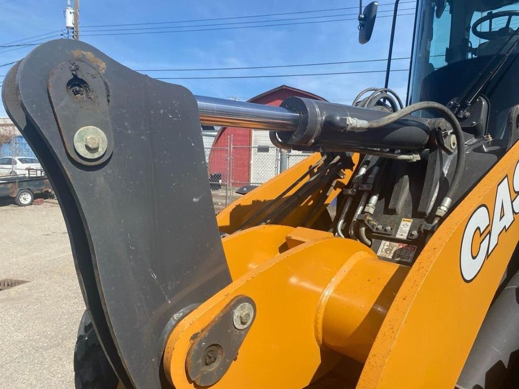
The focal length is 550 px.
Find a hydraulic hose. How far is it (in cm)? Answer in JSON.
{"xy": [457, 134], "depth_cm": 281.9}
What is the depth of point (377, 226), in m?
3.119
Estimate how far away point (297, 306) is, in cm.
231.1
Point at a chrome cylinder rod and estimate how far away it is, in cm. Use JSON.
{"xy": [245, 114], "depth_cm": 230.4}
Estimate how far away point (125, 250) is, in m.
1.930
